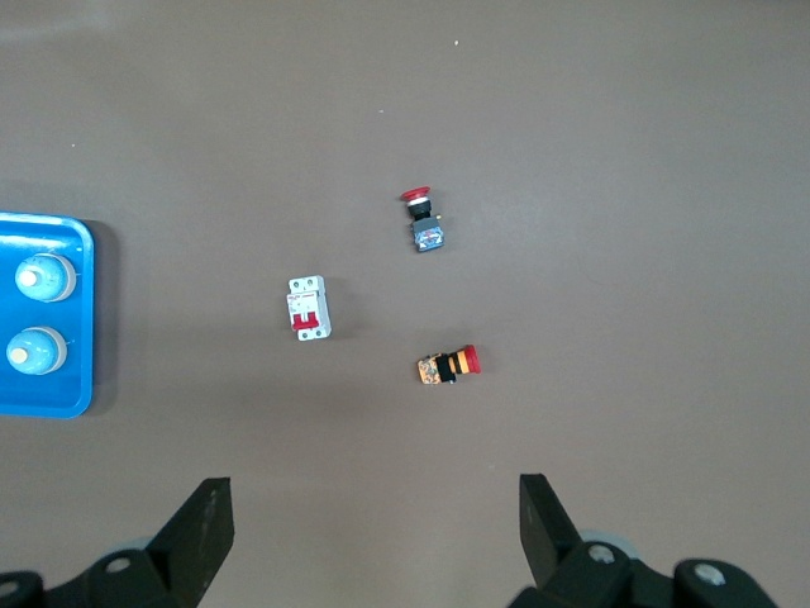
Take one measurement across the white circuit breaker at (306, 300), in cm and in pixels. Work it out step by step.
Real size ≈ 7.5 cm
Edges: (303, 278), (312, 338)
Apparent size = sqrt((312 - 303)^2 + (338 - 278)^2) = 61 px
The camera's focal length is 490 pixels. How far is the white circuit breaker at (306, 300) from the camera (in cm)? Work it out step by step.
Depth = focal length * real size / apparent size = 490 * 7.5 / 61 = 60.2 cm
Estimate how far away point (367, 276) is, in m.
0.648
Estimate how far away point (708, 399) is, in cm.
65.7
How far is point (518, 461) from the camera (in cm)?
66.9
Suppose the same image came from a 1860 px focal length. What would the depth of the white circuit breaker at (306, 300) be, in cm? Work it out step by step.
Depth = focal length * real size / apparent size = 1860 * 7.5 / 61 = 228.7 cm
